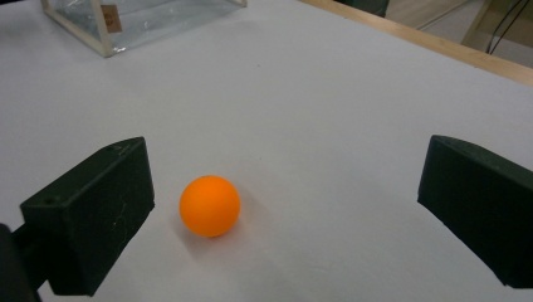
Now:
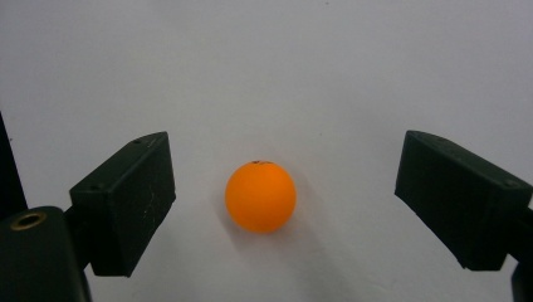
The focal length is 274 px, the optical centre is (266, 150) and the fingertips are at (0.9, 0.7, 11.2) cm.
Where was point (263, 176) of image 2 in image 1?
[211, 186]
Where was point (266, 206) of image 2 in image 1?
[215, 209]
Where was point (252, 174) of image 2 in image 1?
[202, 185]
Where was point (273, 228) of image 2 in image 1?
[223, 230]
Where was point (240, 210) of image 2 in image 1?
[194, 218]
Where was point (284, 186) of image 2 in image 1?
[230, 195]
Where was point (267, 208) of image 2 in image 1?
[216, 211]
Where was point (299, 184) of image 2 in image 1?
[243, 195]
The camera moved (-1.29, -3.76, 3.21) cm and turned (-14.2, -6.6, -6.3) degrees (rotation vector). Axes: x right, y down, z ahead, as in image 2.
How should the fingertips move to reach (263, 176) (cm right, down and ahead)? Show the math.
Match in image 1: (211, 186)
Lens distortion: small
Without the rotation = (211, 186) rotated by (14.2, 6.6, 6.3) degrees = (243, 113)
Parallax in y = 113 - 176 = -63 px
Pixels from centre = 113 - 150 = -37 px
Depth = (focal length * move down - pixels from centre * move ahead) / parallax = (274 * (-3.76) - (-37) * 3.21) / (-63) = (-1030.24 - (-118.77)) / (-63) = -911.47 / (-63) = 14.5 cm
Right of the camera = (x - centre x) * depth / focal length = (263 - 266) * 14.5 / 274 = -0.2 cm
Down from the camera = (y - centre y) * depth / focal length = (176 - 150) * 14.5 / 274 = 1.4 cm
Offset = (right, down, depth) - fingertips = (-0.2, 1.4, 14.5) - (0.9, 0.7, 11.2) = (-1.1, 0.7, 3.3) cm
Would closing now pinch that exact spot? no
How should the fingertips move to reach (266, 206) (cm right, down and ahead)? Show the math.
Match in image 1: (215, 209)
Lens distortion: small
Without the rotation = (215, 209) rotated by (14.2, 6.6, 6.3) degrees = (246, 136)
Parallax in y = 136 - 206 = -70 px
Pixels from centre = 136 - 150 = -14 px
Depth = (focal length * move down - pixels from centre * move ahead) / parallax = (274 * (-3.76) - (-14) * 3.21) / (-70) = (-1030.24 - (-44.94)) / (-70) = -985.3 / (-70) = 14.1 cm
Right of the camera = (x - centre x) * depth / focal length = (266 - 266) * 14.1 / 274 = 0.0 cm
Down from the camera = (y - centre y) * depth / focal length = (206 - 150) * 14.1 / 274 = 2.9 cm
Offset = (right, down, depth) - fingertips = (0.0, 2.9, 14.1) - (0.9, 0.7, 11.2) = (-0.9, 2.2, 2.9) cm
Would closing now pinch that exact spot? no
